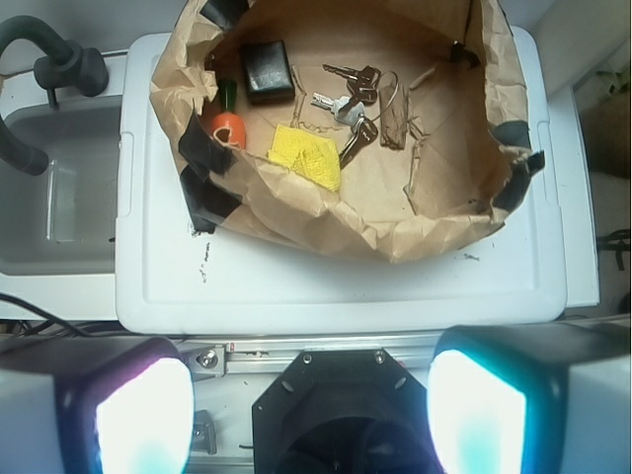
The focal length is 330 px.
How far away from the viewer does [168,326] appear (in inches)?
13.16

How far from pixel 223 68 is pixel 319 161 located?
0.496 ft

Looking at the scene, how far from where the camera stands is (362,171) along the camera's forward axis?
0.343 meters

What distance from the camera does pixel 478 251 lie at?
0.342 m

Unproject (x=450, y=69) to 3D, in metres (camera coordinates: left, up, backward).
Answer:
(-0.167, 0.191, -0.348)

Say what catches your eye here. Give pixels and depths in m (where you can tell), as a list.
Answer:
- yellow cloth [306,156]: 0.328 m
- paper basin [325,222]
- white lid [337,285]

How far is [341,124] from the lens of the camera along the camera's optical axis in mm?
349

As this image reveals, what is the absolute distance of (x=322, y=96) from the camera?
350 millimetres

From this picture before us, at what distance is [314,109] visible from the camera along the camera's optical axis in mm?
352

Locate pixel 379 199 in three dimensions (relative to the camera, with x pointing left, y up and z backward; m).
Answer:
(-0.082, 0.043, -0.337)

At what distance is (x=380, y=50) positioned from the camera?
35.8 centimetres

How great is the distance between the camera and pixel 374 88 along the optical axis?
0.354 meters
